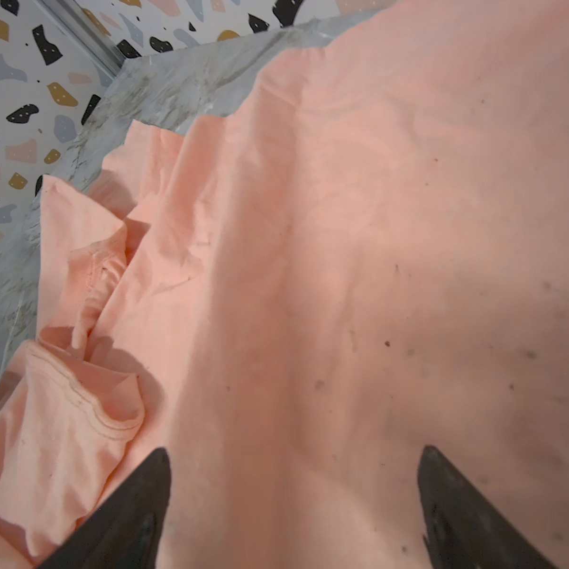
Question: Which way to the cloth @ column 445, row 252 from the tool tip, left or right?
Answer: Easy: right.

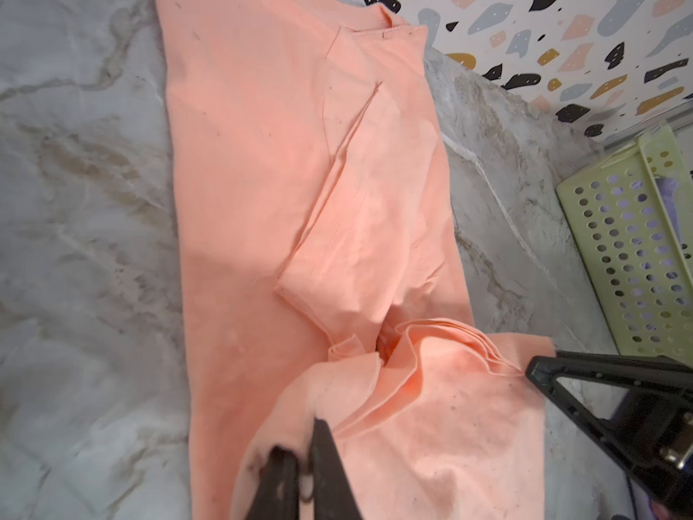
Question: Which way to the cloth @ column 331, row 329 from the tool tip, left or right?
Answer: Easy: right.

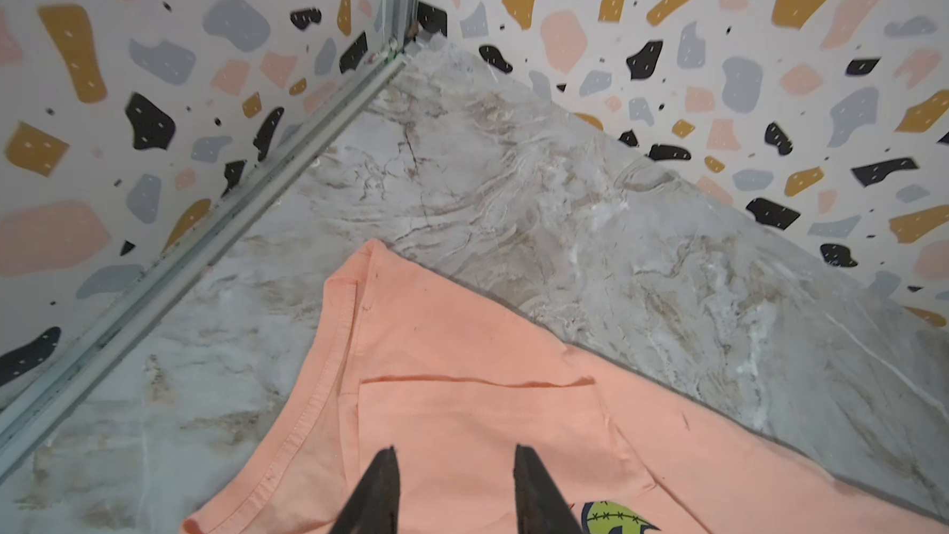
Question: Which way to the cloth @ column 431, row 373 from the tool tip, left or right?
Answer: Easy: left.

